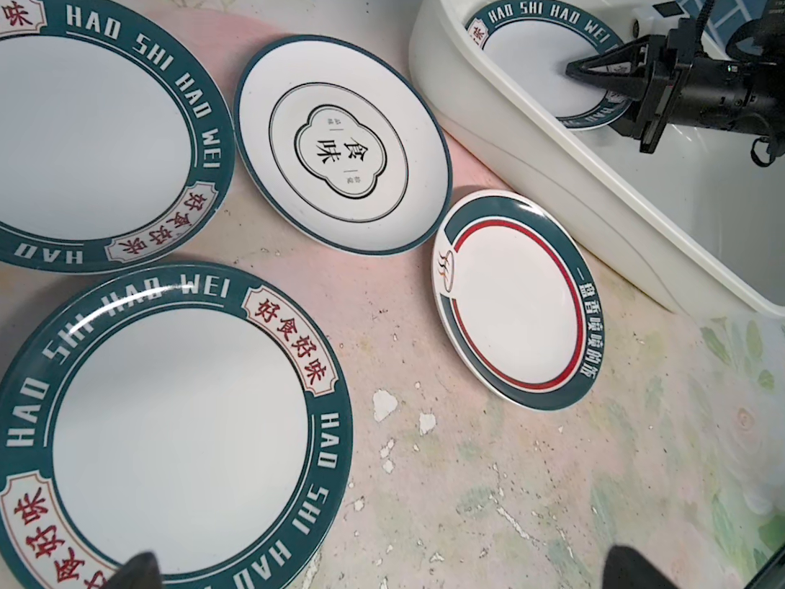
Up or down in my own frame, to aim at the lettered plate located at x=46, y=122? up
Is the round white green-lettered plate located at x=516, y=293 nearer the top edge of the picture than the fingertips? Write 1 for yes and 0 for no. 1
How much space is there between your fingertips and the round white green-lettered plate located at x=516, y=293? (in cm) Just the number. 34.7
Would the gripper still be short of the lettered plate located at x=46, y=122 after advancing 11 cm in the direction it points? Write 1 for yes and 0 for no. 1
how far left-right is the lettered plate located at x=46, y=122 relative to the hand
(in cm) left 19.9
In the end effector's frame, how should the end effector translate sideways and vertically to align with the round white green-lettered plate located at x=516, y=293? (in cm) right 11.5; down 11.2
